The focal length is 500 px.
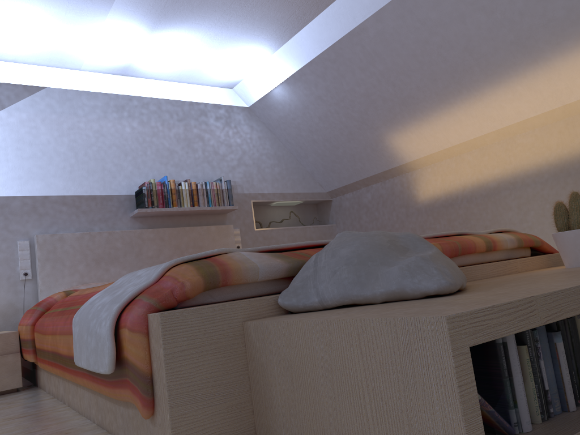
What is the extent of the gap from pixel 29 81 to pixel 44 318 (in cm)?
237

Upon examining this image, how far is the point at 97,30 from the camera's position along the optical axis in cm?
366

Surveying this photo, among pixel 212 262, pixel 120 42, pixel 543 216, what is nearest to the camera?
pixel 212 262

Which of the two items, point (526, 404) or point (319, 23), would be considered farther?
point (319, 23)

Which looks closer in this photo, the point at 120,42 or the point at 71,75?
the point at 120,42

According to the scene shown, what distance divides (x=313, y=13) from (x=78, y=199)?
2350mm

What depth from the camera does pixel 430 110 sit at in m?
3.95

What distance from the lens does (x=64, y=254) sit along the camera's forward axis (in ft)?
12.5

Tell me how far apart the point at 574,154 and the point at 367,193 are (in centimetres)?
202

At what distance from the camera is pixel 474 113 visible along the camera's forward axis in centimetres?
376

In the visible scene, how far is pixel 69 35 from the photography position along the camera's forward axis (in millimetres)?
3672

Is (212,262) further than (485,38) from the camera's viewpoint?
No

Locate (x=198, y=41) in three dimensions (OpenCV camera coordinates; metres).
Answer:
(-0.73, -1.40, 4.00)

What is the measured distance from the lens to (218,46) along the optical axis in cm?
413

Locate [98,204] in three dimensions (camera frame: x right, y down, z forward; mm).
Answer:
(-1567, -109, 4105)

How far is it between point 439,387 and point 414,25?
323cm

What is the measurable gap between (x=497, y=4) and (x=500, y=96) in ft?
2.21

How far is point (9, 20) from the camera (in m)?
3.38

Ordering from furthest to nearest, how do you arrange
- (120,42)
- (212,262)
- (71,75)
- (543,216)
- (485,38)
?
1. (71,75)
2. (120,42)
3. (543,216)
4. (485,38)
5. (212,262)

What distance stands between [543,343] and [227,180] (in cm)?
377

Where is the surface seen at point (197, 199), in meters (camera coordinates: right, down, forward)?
(-0.81, -0.16, 4.38)

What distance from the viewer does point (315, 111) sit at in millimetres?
4641

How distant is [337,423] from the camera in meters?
0.98
